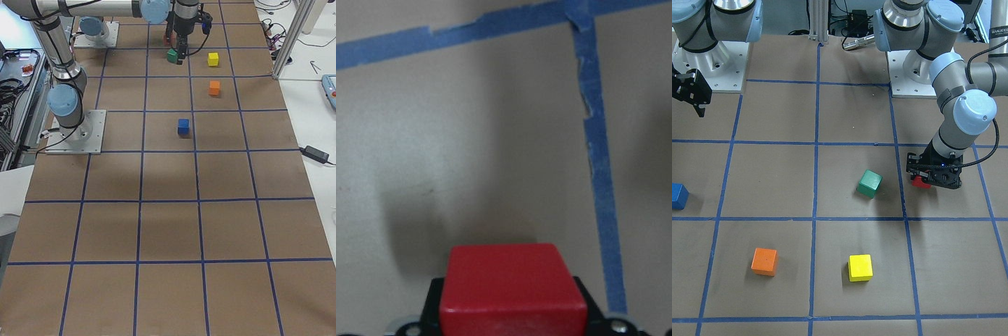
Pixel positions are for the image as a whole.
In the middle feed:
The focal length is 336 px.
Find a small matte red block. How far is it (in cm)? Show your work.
Pixel: (513, 290)
Edges: (441, 295), (581, 295)
Apparent span = 581 − 441 = 140 px
True span ≈ 4.8 cm
Distance = focal length × true span ÷ apparent span = 336 × 4.8 ÷ 140 = 11.5 cm
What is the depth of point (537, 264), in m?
0.135
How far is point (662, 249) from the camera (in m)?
0.169
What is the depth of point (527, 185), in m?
0.158
